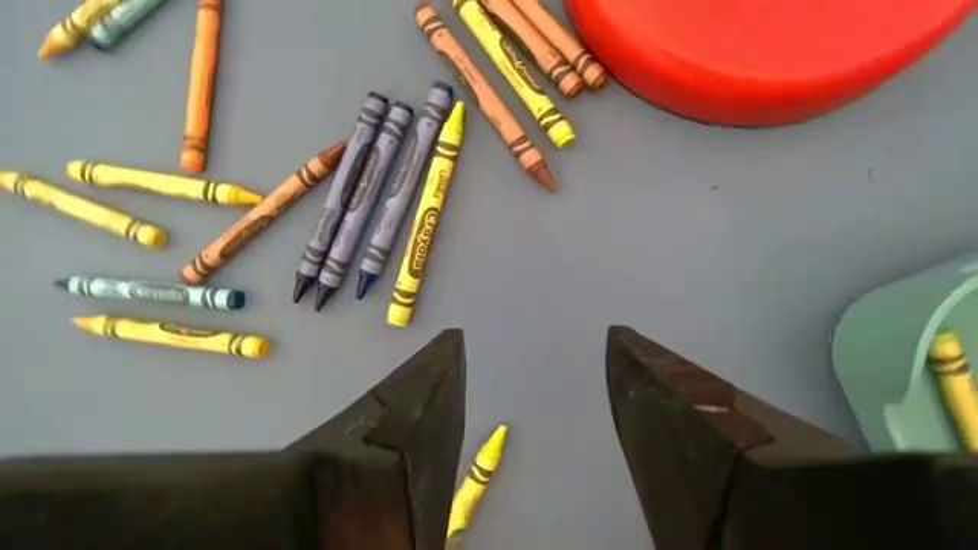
Q: Suppose the picture is rotated 270 degrees counterclockwise. Is the teal plastic tray at (x=902, y=359) then in the top or bottom half?
A: bottom
Q: To centre the teal plastic tray at (x=902, y=359) in the next shot, should the wrist yaw right or left?
A: right
